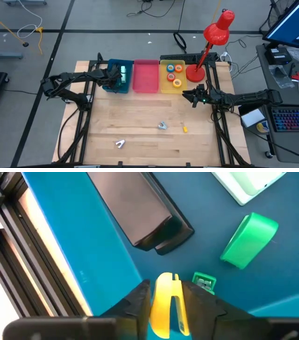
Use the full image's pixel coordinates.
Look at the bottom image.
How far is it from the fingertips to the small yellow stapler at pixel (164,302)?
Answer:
20 mm
